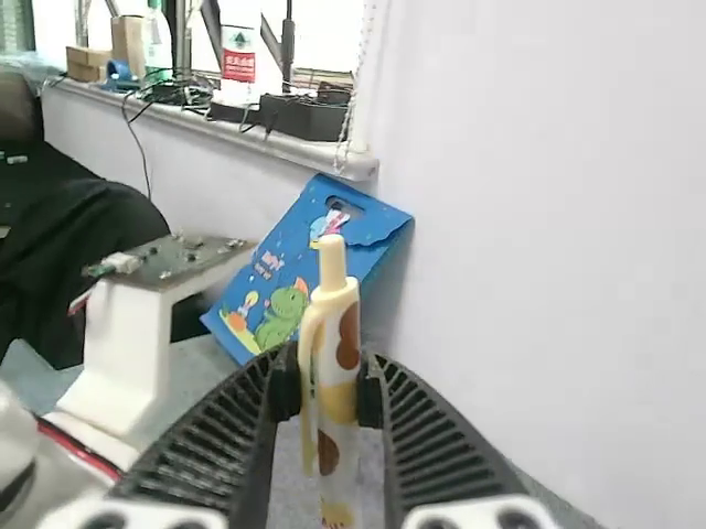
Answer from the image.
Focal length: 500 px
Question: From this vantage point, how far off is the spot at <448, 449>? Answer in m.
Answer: 0.090 m.

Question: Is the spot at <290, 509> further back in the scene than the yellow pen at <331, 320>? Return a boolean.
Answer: True

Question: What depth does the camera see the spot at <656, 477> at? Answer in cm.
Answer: 42.6 cm.

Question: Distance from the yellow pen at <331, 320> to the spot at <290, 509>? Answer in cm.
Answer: 37.4 cm.

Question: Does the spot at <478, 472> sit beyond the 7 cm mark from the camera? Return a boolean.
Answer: True

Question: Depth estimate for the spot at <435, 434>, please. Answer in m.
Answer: 0.094 m.

